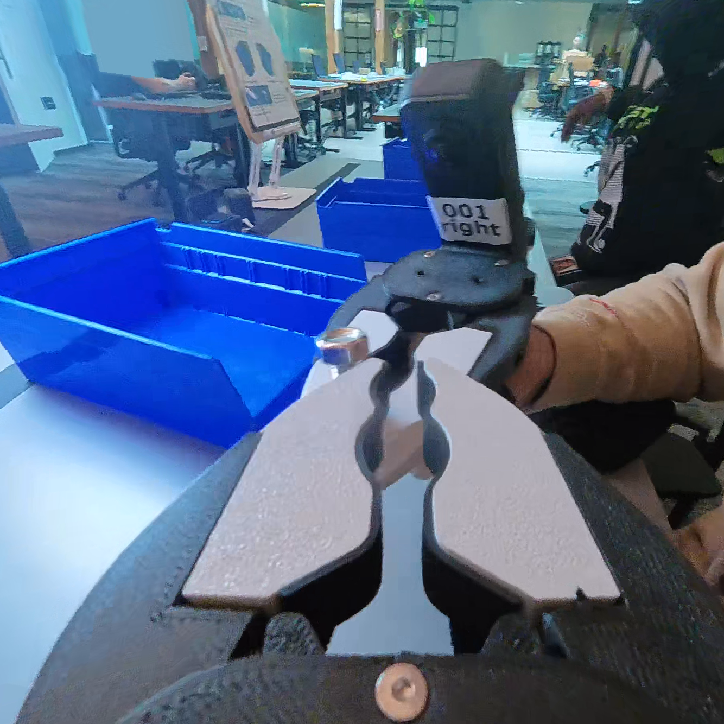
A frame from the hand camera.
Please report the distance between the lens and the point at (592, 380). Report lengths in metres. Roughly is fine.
0.31
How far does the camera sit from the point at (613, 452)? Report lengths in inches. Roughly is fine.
13
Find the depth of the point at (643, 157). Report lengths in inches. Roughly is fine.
30
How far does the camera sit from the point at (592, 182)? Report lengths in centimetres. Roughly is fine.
422
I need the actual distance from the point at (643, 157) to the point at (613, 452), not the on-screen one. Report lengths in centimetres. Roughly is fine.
67
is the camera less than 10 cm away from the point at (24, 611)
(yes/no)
no
